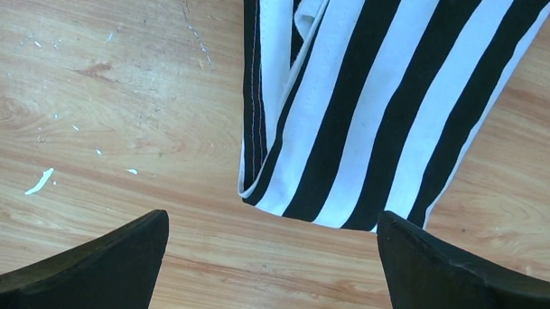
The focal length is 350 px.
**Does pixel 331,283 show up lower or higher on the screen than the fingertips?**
Lower.

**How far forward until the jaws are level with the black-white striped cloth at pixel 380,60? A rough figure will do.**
9 cm.

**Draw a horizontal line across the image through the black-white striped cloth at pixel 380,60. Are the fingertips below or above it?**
Below.

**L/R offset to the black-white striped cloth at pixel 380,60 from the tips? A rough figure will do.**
6 cm to the right.

